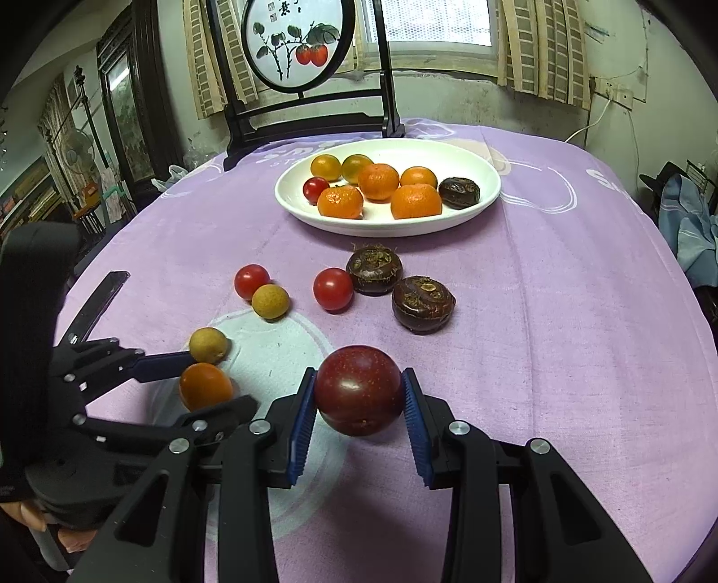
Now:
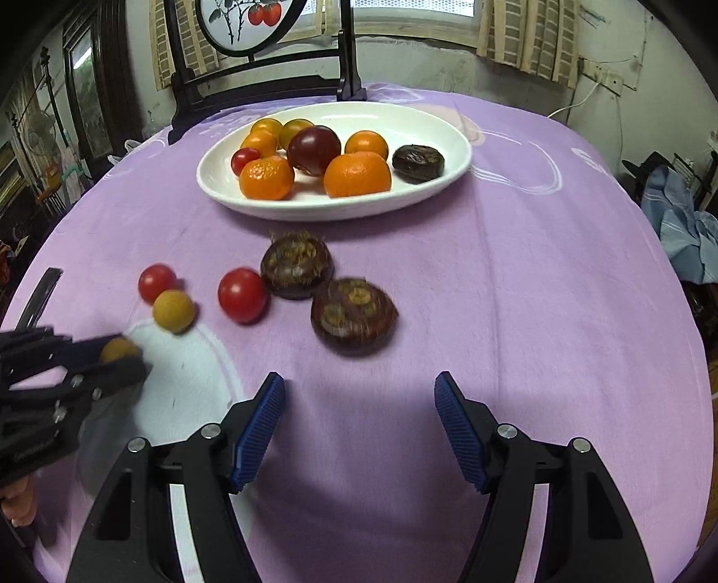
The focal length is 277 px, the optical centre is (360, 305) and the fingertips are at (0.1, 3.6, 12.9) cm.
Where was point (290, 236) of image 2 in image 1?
[368, 246]
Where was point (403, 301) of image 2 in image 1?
[457, 294]
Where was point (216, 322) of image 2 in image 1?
[309, 311]
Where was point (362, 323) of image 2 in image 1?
[432, 305]
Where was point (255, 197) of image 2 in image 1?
[334, 217]
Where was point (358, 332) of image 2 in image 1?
[430, 311]
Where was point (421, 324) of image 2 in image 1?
[471, 310]
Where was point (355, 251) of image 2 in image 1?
[417, 260]
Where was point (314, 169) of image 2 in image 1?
[378, 195]
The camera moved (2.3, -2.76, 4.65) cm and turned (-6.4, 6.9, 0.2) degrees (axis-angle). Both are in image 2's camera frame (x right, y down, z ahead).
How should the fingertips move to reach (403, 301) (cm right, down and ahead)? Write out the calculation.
In image 1: (457, 294)
Lens distortion: small
Corrected for the turn = (457, 294) rotated by (6.4, -6.9, -0.2) degrees = (422, 263)
Shift in y = 263 - 301 = -38 px
Pixels from centre = 263 - 305 = -42 px
Depth = (focal length * move down - pixels from centre * move ahead) / shift = (277 * (-2.76) - (-42) * 4.65) / (-38) = (-764.52 - (-195.3)) / (-38) = -569.22 / (-38) = 15.0 cm
Right of the camera = (x - centre x) * depth / focal length = (403 - 360) * 15.0 / 277 = 2.3 cm
Down from the camera = (y - centre y) * depth / focal length = (301 - 305) * 15.0 / 277 = -0.2 cm
From the fingertips = (right, down, depth) - fingertips = (2.3, -0.2, 15.0) - (0.1, 3.6, 12.9) = (2.2, -3.8, 2.1) cm
Between the fingers? no
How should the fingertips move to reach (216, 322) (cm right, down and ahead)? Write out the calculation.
In image 1: (309, 311)
Lens distortion: too large to triangulate
Estimated depth: about 14.7 cm
Right of the camera: about -8.4 cm
Down from the camera: about 1.0 cm
From the fingertips = (right, down, depth) - fingertips = (-8.4, 1.0, 14.7) - (0.1, 3.6, 12.9) = (-8.5, -2.6, 1.8) cm
Between the fingers? no
